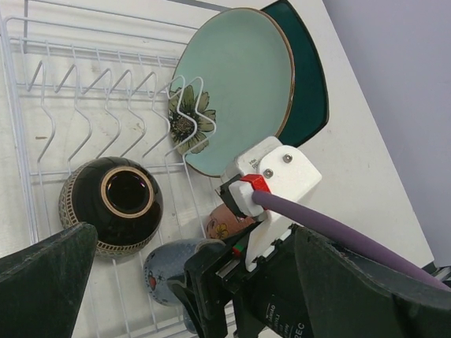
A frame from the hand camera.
Input: If the hand keeps moving straight where it points, how far until the fingertips are level with the bowl at (110, 197)? Use a full sentence.
Output: The fingertips would draw even with the bowl at (110, 197) after a forward move of 0.120 m.
Input: If the hand keeps moving straight where it points, how far until the fingertips are level with the pale teal plate at (238, 55)? Use a full sentence.
Output: The fingertips would draw even with the pale teal plate at (238, 55) after a forward move of 0.298 m.
Input: If the hand keeps moving straight where it points, how far until the fingertips are level with the dark teal plate at (308, 116)? Use a full sentence.
Output: The fingertips would draw even with the dark teal plate at (308, 116) after a forward move of 0.223 m.
Input: Which way to the dark teal plate at (308, 116) from the tool tip, left or right? Use a full sentence.
Output: Compared with the jaws, the dark teal plate at (308, 116) is off to the right.
Input: The gripper needs to line up with the pale teal plate at (238, 55); what side-to-side move does that take? Use a full sentence.
Output: Measured left/right from the fingertips, the pale teal plate at (238, 55) sits 0.040 m to the right.
